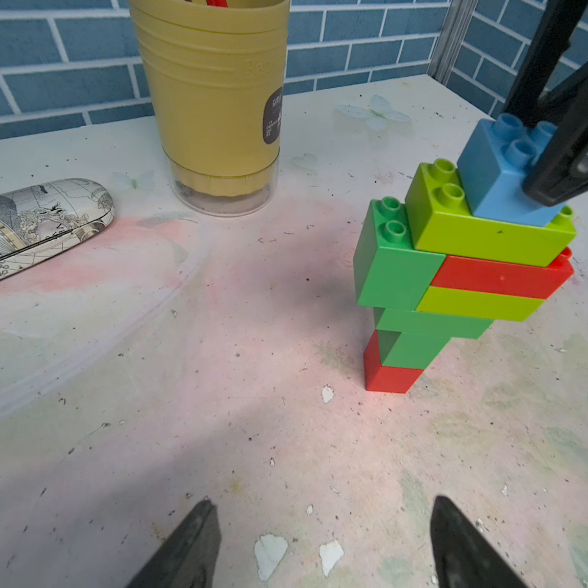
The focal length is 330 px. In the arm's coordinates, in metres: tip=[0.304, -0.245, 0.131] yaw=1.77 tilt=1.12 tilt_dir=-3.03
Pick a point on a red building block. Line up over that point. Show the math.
Red building block: pixel (387, 378)
Spot straight below the gripper: (287, 541)
Offset right in the picture: about 0.064 m
Offset up in the picture: about 0.091 m
Picture right, in the arm's axes = (cos(yaw), sin(yaw)) = (cos(1.77), sin(1.77)) = (-0.198, 0.980)
Picture up, in the arm's axes = (-sin(yaw), cos(yaw)) = (-0.980, -0.198)
Move = offset right * picture right + offset up * picture up = 0.064 * (-0.198, 0.980) + 0.091 * (-0.980, -0.198) = (-0.102, 0.045) m
New position = tip + move = (0.304, -0.245) + (-0.102, 0.045) = (0.202, -0.200) m
Length of the move = sqrt((-0.102)^2 + 0.045^2) = 0.111 m
Lined up before moving (within 0.02 m)? 0.111 >= 0.02, so no
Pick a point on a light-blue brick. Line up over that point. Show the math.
Light-blue brick: pixel (501, 152)
Spot straight below the gripper: (287, 541)
Offset right in the picture: about 0.051 m
Offset up in the picture: about 0.091 m
Picture right, in the arm's axes = (cos(yaw), sin(yaw)) = (cos(1.77), sin(1.77)) = (-0.198, 0.980)
Picture up, in the arm's axes = (-sin(yaw), cos(yaw)) = (-0.980, -0.198)
Move = offset right * picture right + offset up * picture up = 0.051 * (-0.198, 0.980) + 0.091 * (-0.980, -0.198) = (-0.099, 0.032) m
New position = tip + move = (0.304, -0.245) + (-0.099, 0.032) = (0.205, -0.213) m
Length of the move = sqrt((-0.099)^2 + 0.032^2) = 0.104 m
Lined up before moving (within 0.02 m)? 0.104 >= 0.02, so no
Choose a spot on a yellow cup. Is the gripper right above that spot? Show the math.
Yellow cup: pixel (213, 52)
Spot straight below the gripper: (287, 541)
Offset right in the picture: about -0.077 m
Offset up in the picture: about 0.247 m
Picture right, in the arm's axes = (cos(yaw), sin(yaw)) = (cos(1.77), sin(1.77)) = (-0.198, 0.980)
Picture up, in the arm's axes = (-sin(yaw), cos(yaw)) = (-0.980, -0.198)
Move = offset right * picture right + offset up * picture up = -0.077 * (-0.198, 0.980) + 0.247 * (-0.980, -0.198) = (-0.227, -0.124) m
New position = tip + move = (0.304, -0.245) + (-0.227, -0.124) = (0.077, -0.369) m
Length of the move = sqrt((-0.227)^2 + (-0.124)^2) = 0.259 m
Lined up (within 0.02 m)? 0.259 >= 0.02, so no
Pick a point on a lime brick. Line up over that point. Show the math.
Lime brick: pixel (449, 231)
Spot straight below the gripper: (287, 541)
Offset right in the picture: about 0.044 m
Offset up in the picture: about 0.083 m
Picture right, in the arm's axes = (cos(yaw), sin(yaw)) = (cos(1.77), sin(1.77)) = (-0.198, 0.980)
Picture up, in the arm's axes = (-sin(yaw), cos(yaw)) = (-0.980, -0.198)
Move = offset right * picture right + offset up * picture up = 0.044 * (-0.198, 0.980) + 0.083 * (-0.980, -0.198) = (-0.090, 0.027) m
New position = tip + move = (0.304, -0.245) + (-0.090, 0.027) = (0.214, -0.218) m
Length of the move = sqrt((-0.090)^2 + 0.027^2) = 0.094 m
Lined up before moving (within 0.02 m)? 0.094 >= 0.02, so no
